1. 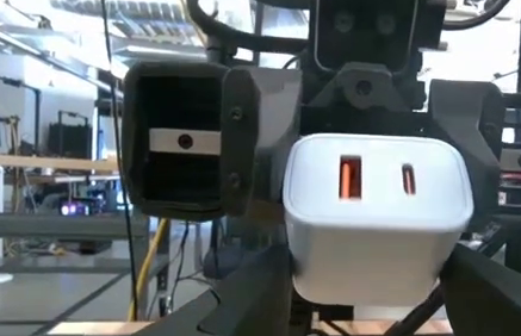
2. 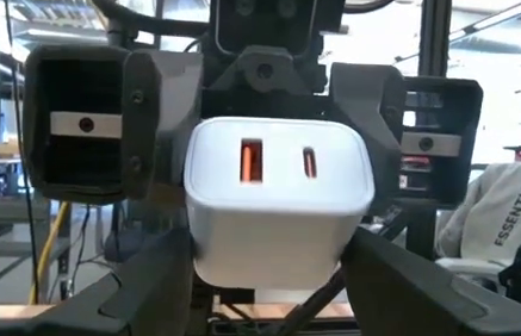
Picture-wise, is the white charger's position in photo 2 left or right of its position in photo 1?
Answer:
left
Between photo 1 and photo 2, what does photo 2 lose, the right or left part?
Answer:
left
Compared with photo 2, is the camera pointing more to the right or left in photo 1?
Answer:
left
